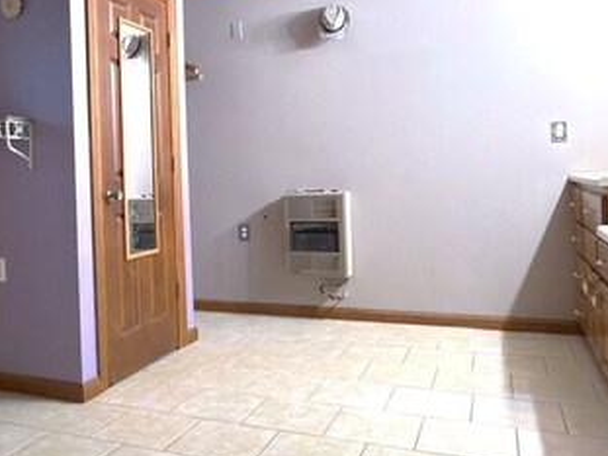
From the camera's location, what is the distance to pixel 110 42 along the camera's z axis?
2.68 metres

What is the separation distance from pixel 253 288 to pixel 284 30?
5.94 feet

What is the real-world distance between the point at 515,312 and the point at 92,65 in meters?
2.78

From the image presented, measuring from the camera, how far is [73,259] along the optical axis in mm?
2480

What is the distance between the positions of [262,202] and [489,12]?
73.3 inches

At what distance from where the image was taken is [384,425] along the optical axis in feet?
7.88

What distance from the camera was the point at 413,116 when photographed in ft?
12.4

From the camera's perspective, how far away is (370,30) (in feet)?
12.4

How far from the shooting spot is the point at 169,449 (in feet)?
7.04

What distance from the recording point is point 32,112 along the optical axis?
97.2 inches

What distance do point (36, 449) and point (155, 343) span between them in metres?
1.04

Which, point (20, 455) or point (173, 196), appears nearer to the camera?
point (20, 455)

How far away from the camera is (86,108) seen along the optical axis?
2517mm

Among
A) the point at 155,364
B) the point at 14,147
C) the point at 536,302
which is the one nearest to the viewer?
the point at 14,147

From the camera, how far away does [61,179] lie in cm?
246

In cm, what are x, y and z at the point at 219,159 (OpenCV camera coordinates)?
(-62, -50, 416)

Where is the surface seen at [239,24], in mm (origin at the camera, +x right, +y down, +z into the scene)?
(-466, -1451, 4014)

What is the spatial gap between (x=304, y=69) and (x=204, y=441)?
2552 mm

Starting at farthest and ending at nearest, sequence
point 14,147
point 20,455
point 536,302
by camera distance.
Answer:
point 536,302, point 14,147, point 20,455

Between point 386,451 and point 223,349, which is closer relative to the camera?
point 386,451

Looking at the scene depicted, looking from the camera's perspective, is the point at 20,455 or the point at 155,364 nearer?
the point at 20,455

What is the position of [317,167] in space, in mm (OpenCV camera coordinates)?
(72, -421, 3980)

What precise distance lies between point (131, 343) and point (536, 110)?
2639mm
